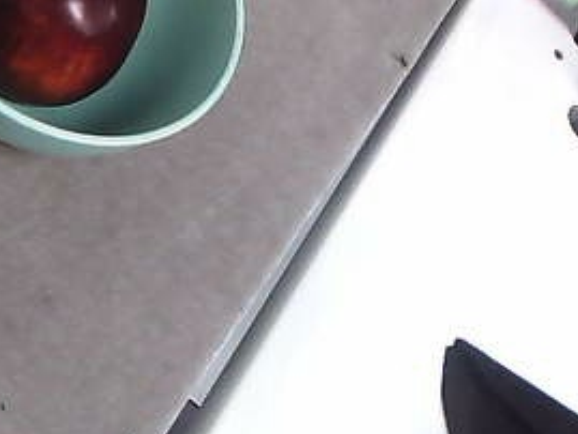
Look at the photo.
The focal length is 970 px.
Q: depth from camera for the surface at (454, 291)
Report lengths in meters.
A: It's about 0.43 m away.
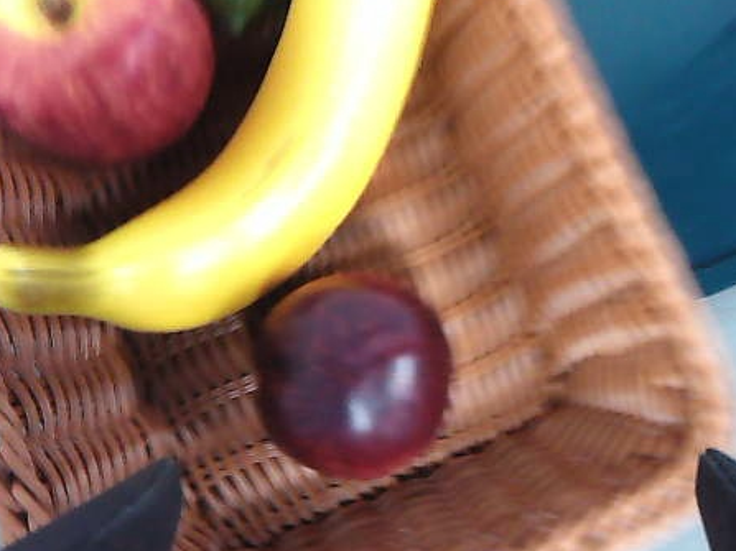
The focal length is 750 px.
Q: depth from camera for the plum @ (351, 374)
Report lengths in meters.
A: It's about 0.20 m away.
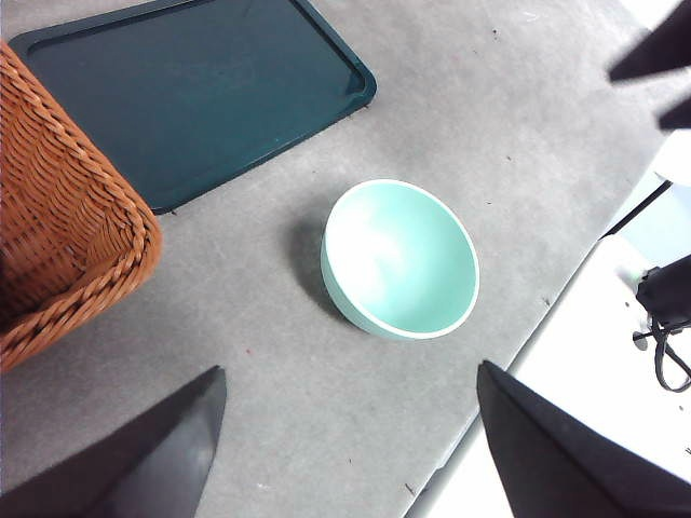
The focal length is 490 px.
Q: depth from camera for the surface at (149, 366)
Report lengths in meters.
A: It's about 0.30 m away.
